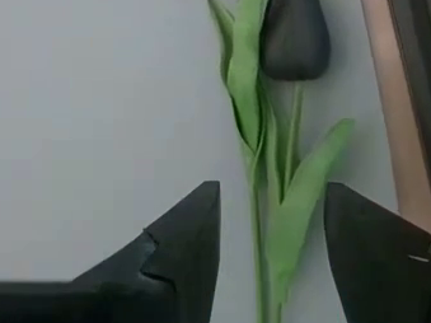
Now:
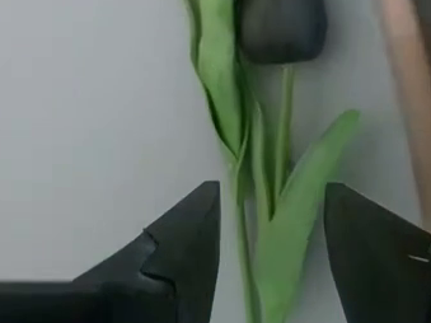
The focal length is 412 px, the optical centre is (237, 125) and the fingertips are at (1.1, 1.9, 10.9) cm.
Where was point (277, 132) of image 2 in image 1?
[288, 135]
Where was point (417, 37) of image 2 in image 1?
[399, 61]
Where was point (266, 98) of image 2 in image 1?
[279, 106]
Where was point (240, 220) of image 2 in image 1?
[254, 202]
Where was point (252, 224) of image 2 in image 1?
[264, 204]
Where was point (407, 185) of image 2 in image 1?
[388, 178]
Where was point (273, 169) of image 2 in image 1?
[284, 163]
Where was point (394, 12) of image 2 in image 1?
[382, 41]
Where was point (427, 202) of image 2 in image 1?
[403, 192]
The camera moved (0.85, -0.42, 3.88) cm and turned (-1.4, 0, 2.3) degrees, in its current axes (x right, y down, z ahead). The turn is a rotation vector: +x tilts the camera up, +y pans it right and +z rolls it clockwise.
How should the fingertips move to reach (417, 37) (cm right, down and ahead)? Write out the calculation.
Same point in image 1: (399, 61)
Lens distortion: small
Corrected for the turn = (399, 61) rotated by (1.4, 0, -2.3) degrees = (397, 44)
Parallax in x = 397 - 417 = -20 px
Pixels from centre = 397 - 237 = 160 px
Depth = (focal length * move right - pixels from centre * move ahead) / parallax = (412 * 0.85 - 160 * 3.88) / (-20) = (350.2 - 620.8) / (-20) = -270.6 / (-20) = 13.5 cm
Right of the camera = (x - centre x) * depth / focal length = (417 - 237) * 13.5 / 412 = 5.9 cm
Down from the camera = (y - centre y) * depth / focal length = (37 - 125) * 13.5 / 412 = -2.9 cm
From the fingertips = (right, down, depth) - fingertips = (5.9, -2.9, 13.5) - (1.1, 1.9, 10.9) = (4.8, -4.8, 2.6) cm
Would the fingertips close on that exact spot? no
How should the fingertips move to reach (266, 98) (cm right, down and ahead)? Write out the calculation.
Same point in image 1: (279, 106)
Lens distortion: small
Corrected for the turn = (279, 106) rotated by (1.4, 0, -2.3) degrees = (278, 94)
Parallax in x = 278 - 266 = 12 px
Pixels from centre = 278 - 237 = 41 px
Depth = (focal length * move right - pixels from centre * move ahead) / parallax = (412 * 0.85 - 41 * 3.88) / 12 = (350.2 - 159.08) / 12 = 191.12 / 12 = 15.9 cm
Right of the camera = (x - centre x) * depth / focal length = (266 - 237) * 15.9 / 412 = 1.1 cm
Down from the camera = (y - centre y) * depth / focal length = (98 - 125) * 15.9 / 412 = -1.0 cm
From the fingertips = (right, down, depth) - fingertips = (1.1, -1.0, 15.9) - (1.1, 1.9, 10.9) = (0.0, -2.9, 5.0) cm
Would the fingertips close on that exact spot? no
